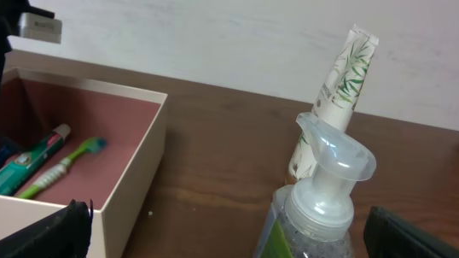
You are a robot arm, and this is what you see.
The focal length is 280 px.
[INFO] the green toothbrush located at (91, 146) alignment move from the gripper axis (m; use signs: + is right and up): [-0.18, -0.11]
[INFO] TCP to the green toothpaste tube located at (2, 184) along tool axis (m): 0.15
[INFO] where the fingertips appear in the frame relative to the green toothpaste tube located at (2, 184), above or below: below
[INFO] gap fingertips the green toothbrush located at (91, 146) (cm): 32
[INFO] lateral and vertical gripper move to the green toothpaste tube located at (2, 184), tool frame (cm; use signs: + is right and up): [-23, -10]
